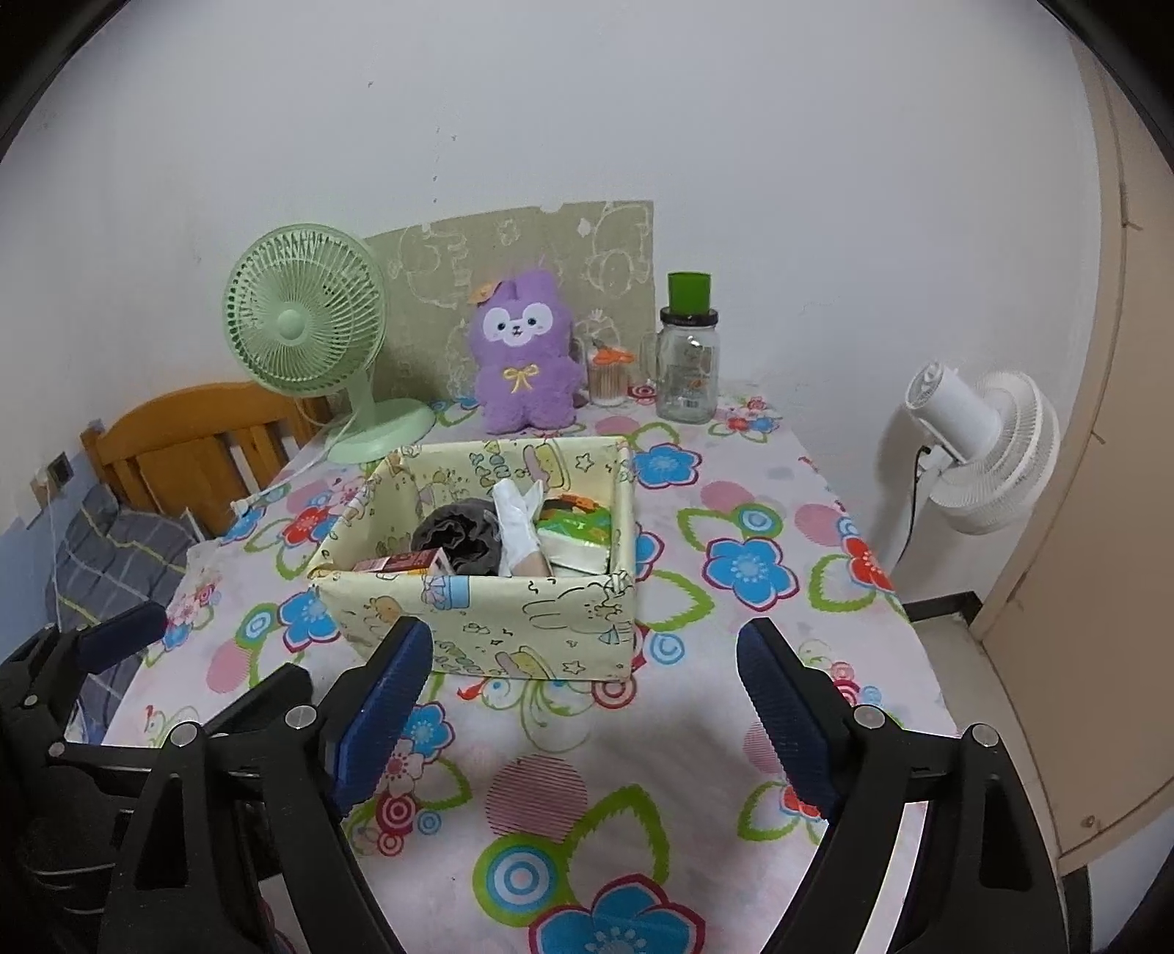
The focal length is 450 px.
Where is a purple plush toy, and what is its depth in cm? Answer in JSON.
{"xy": [523, 360], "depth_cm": 53.5}
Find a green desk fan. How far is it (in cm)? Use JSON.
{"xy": [308, 330], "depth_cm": 40.3}
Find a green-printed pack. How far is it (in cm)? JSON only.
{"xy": [579, 531], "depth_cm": 30.3}
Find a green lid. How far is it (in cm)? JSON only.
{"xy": [689, 293], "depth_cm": 47.3}
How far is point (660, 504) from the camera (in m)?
0.43
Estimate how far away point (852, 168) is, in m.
0.44
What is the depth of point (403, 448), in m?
0.35
